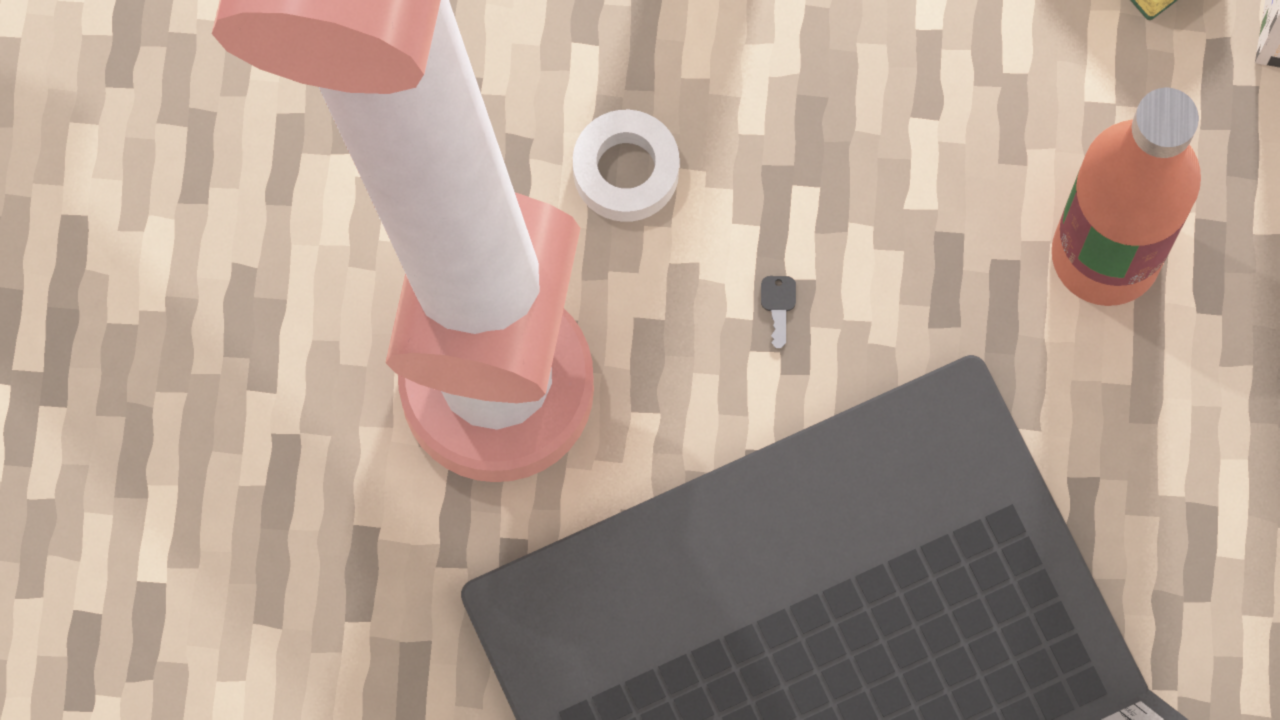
The estimated depth of the bottle seen at column 1129, row 201 from the camera is 1.8 metres.
In the real scene, the bottle seen at column 1129, row 201 and the key seen at column 778, row 304 are separated by 0.2 metres, point to point.
As far as I can tell, the key seen at column 778, row 304 is 2.0 metres from the camera.
